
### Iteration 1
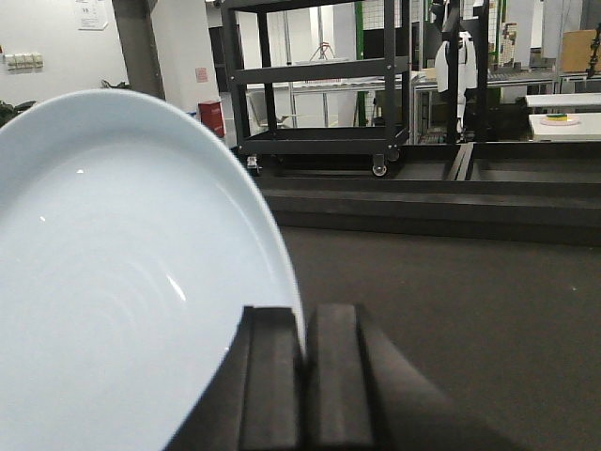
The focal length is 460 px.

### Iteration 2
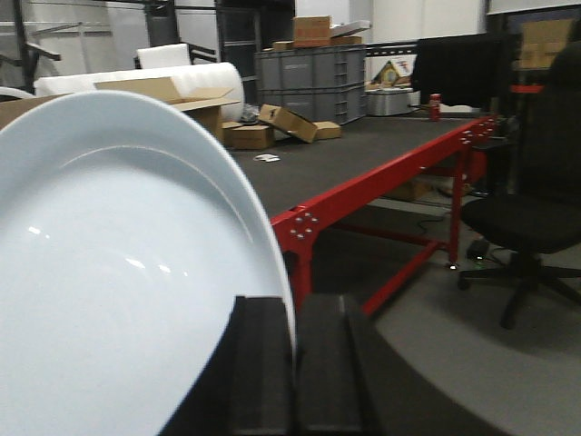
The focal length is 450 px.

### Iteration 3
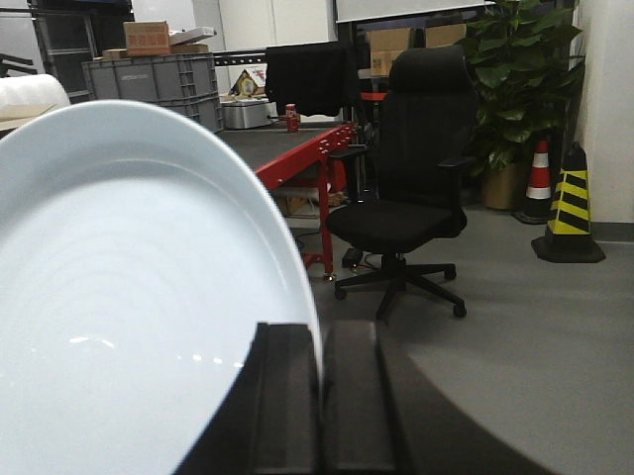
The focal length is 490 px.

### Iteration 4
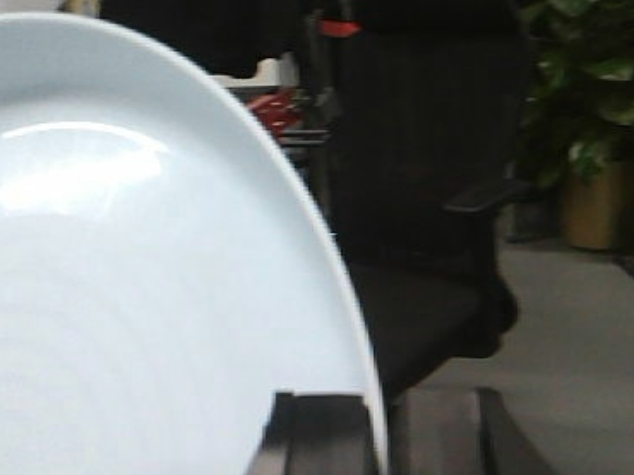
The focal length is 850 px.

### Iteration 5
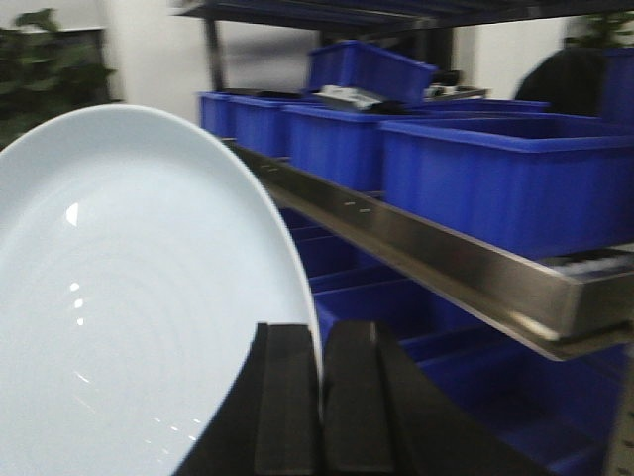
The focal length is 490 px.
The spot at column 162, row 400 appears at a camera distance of 6.8 inches.
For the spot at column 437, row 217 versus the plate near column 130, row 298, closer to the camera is the plate near column 130, row 298.
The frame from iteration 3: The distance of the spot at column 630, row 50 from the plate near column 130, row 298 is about 109.0 inches.
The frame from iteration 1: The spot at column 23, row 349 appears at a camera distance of 7.0 inches.
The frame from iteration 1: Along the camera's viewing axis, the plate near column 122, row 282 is 7.0 inches out.
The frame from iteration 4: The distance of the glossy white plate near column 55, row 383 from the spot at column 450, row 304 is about 58.2 inches.
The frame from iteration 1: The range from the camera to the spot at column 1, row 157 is 7.2 inches.
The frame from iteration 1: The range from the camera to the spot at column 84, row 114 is 7.1 inches.
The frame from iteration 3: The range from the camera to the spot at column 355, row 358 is 3.9 inches.
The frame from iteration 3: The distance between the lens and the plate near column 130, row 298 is 6.7 inches.
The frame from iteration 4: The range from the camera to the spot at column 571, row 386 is 82.7 inches.
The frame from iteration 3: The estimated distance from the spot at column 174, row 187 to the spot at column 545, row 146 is 117.9 inches.
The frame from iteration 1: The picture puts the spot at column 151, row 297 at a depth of 6.8 inches.
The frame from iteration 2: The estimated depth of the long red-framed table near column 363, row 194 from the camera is 59.4 inches.
